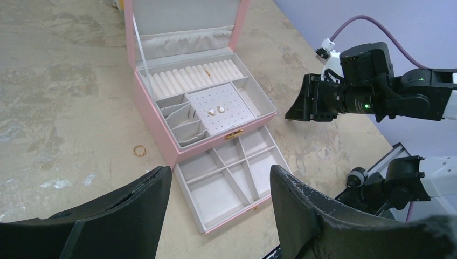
Prompt: Figure out whether the box lid at (183, 26) lies left or right of the hand.
Response: left

Prompt: In the direction the gripper is pointing, how far off is the pink jewelry box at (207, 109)?
Response: 9.1 inches

Prompt: Give me the side offset to the pink jewelry box, measured from the fingertips.
Response: left: 1.5 inches

Prompt: How far is the box lid at (183, 26) in front of your fingers, counting only the direction they point?
Response: 13.3 inches

